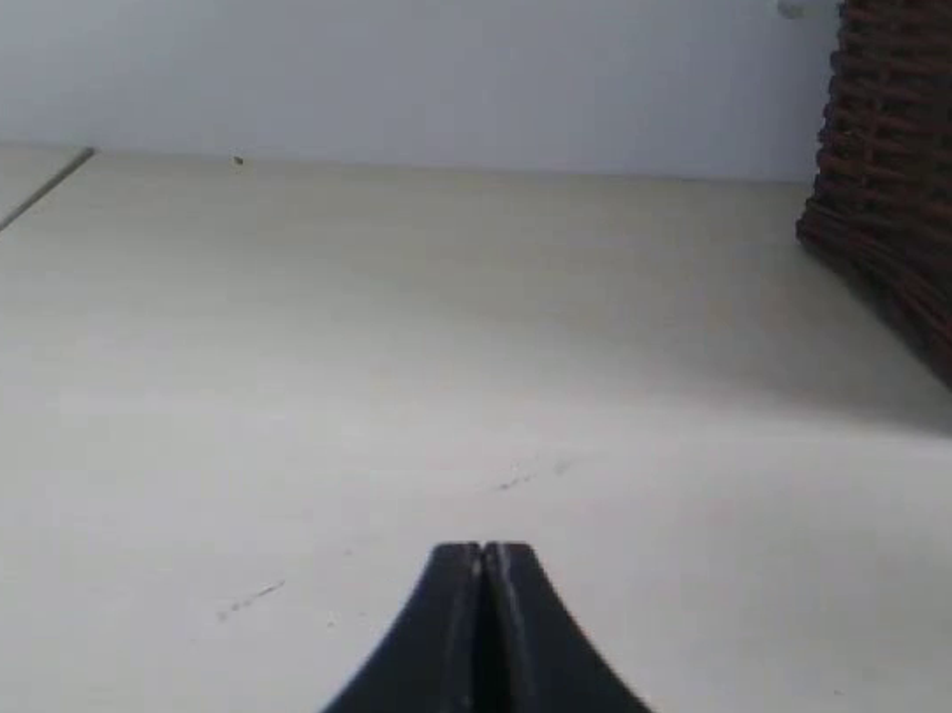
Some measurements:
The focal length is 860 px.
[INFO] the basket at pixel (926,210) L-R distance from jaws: right by 228 mm
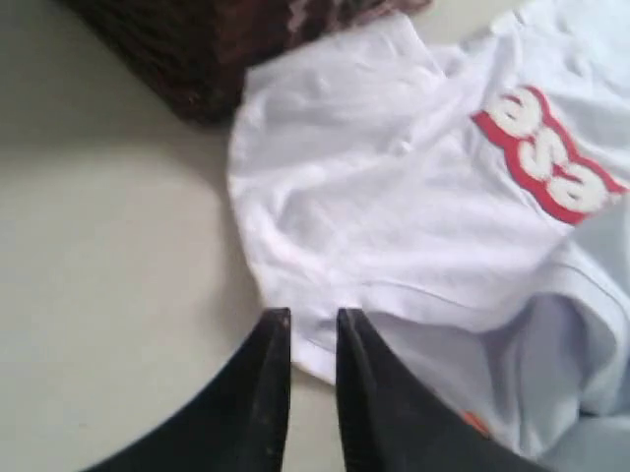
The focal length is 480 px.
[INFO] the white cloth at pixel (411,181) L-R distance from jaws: right by 63 mm
